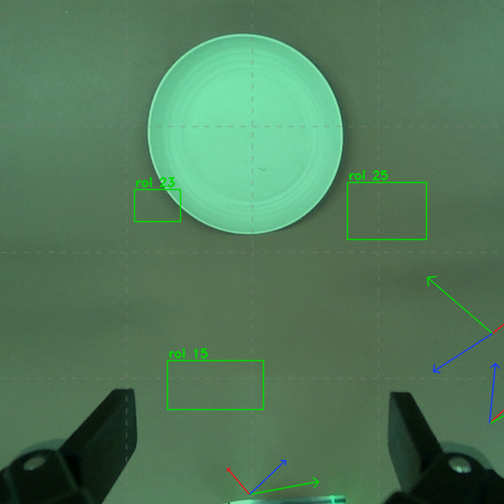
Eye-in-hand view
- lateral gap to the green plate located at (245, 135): 4.5 centimetres to the left
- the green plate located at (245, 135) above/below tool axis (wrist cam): 14.9 centimetres up
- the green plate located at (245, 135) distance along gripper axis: 37.5 centimetres
